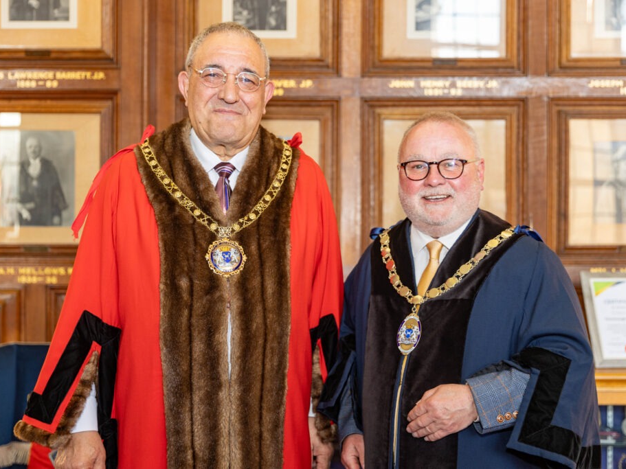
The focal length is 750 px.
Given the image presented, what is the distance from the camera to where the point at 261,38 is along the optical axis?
3602mm

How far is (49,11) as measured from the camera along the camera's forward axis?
3.64m

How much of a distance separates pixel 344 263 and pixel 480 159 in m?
1.49

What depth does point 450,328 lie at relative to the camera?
2.17 metres

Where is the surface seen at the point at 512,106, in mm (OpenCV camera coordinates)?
(982, -627, 3651)

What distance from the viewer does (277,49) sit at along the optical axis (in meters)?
3.62

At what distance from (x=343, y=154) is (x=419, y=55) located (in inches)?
23.9

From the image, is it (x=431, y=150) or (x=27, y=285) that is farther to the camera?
(x=27, y=285)

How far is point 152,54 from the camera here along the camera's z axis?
365 centimetres

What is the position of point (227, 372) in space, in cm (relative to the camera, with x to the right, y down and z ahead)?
(-26, 43, 232)

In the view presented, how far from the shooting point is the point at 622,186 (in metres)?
3.64

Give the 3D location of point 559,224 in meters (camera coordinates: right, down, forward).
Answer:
(1.20, -0.05, 3.63)

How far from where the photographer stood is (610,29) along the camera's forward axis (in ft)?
11.8

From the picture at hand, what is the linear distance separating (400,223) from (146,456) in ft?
3.62

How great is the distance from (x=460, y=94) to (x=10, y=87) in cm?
220

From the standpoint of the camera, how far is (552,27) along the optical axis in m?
3.59

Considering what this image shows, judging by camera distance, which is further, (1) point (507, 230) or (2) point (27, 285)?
(2) point (27, 285)

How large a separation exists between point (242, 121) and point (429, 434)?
3.73 feet

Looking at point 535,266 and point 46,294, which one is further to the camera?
point 46,294

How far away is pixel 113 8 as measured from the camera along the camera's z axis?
362 cm

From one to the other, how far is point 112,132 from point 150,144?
1222 millimetres
